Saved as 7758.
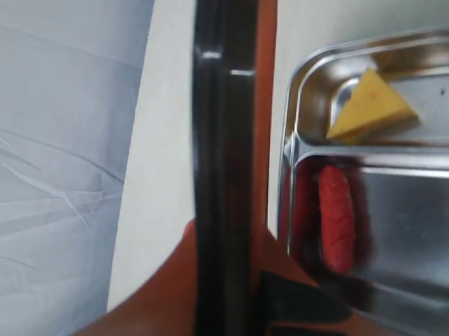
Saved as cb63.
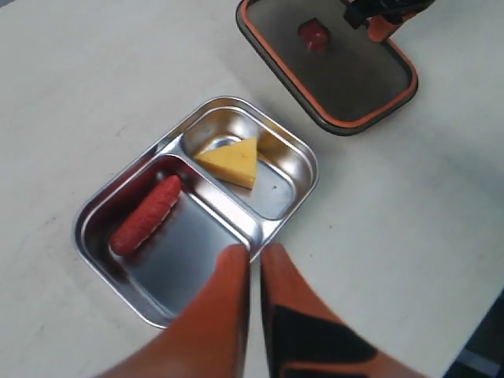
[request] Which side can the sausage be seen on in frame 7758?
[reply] Right
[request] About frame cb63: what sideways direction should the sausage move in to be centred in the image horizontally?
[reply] Right
